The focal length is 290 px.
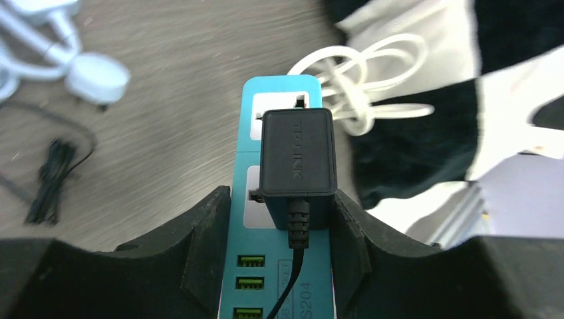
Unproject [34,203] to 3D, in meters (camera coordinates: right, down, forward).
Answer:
(-0.169, 0.028, 0.194)

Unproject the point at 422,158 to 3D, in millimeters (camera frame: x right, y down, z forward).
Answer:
(176, -4, 358)

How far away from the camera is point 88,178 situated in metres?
0.23

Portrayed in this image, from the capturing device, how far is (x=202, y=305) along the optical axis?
9.6 centimetres

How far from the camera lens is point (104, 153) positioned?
0.23 metres

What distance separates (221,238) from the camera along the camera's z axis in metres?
0.12

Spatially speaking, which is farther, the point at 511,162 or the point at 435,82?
the point at 511,162

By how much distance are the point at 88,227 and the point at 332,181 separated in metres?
0.22

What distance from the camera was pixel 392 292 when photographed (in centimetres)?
6.1

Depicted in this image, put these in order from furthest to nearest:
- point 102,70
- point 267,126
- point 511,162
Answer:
point 511,162 → point 102,70 → point 267,126

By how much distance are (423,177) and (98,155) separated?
0.36 metres

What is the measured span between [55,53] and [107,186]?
10.3 cm

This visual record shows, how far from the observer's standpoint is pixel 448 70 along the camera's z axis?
31.2cm

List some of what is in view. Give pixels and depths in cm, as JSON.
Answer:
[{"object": "teal power strip", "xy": [247, 133], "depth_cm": 16.3}, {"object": "black TP-LINK plug", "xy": [297, 156], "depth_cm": 10.0}]

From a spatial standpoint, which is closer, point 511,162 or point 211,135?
point 211,135

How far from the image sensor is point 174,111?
26.7 cm

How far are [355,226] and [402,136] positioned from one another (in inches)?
11.65

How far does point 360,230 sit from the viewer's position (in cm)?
9.0
